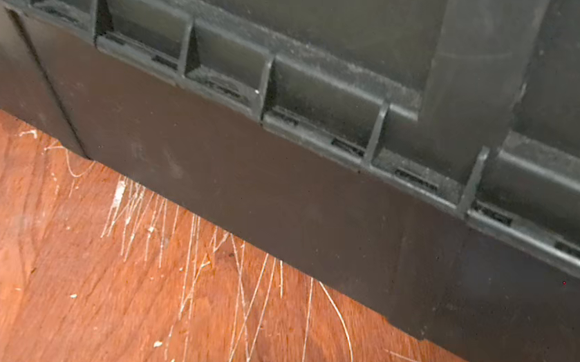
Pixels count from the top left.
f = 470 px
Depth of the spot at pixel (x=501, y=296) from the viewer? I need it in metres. The depth is 0.130 metres.
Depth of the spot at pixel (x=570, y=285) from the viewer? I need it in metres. The depth is 0.107 metres.
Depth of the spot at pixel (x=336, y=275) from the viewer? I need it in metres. The depth is 0.188 metres.
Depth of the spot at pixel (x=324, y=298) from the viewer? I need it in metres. The depth is 0.202 metres.
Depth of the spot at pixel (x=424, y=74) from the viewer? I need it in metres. The depth is 0.106 metres.
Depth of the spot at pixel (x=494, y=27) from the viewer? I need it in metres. The depth is 0.085 metres.
